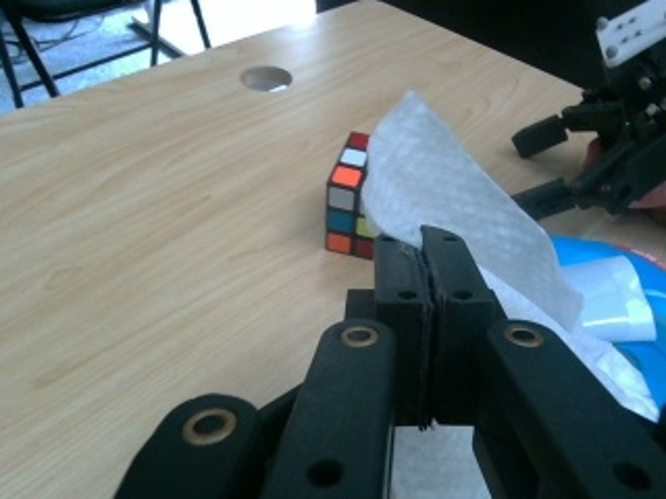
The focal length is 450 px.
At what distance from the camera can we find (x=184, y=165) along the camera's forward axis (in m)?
0.351

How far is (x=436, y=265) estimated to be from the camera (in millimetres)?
88

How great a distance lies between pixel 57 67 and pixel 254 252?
1695 millimetres

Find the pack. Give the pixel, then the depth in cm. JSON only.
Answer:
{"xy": [660, 333], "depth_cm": 18.5}

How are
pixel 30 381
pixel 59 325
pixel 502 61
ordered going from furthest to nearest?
pixel 502 61, pixel 59 325, pixel 30 381

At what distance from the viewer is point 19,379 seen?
236 mm

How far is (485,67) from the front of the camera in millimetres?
482

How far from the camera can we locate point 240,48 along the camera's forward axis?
482 millimetres

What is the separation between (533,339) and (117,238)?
28.6cm

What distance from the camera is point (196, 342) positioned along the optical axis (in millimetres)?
251

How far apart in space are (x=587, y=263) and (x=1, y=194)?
14.37 inches

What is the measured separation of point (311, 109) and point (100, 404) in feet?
0.945

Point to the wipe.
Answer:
(442,192)

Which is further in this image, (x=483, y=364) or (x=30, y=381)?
(x=30, y=381)

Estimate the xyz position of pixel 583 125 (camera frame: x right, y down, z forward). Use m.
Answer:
(0.196, -0.097, 0.336)

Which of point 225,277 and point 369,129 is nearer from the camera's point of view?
point 225,277

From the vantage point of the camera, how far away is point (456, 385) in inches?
3.11

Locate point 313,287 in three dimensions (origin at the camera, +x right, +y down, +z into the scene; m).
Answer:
(-0.011, 0.023, 0.278)

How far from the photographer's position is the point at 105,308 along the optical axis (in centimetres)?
26.4
